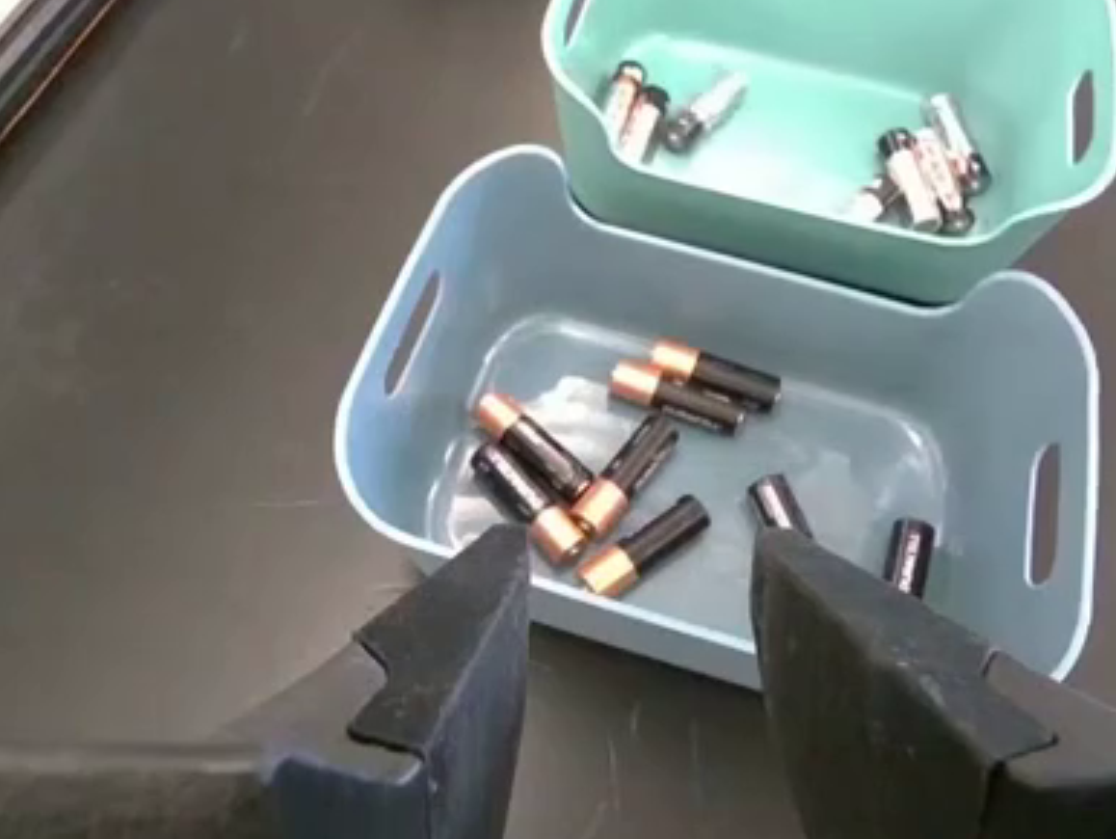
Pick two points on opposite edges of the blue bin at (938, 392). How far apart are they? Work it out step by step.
Actual span: about 20.4 cm
Opposite edges: (365, 345), (1093, 532)
Apparent span = sqrt((1093 - 365)^2 + (532 - 345)^2) = 752 px
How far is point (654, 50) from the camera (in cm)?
43.0
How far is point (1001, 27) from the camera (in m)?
0.388
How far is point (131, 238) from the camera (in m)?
0.375
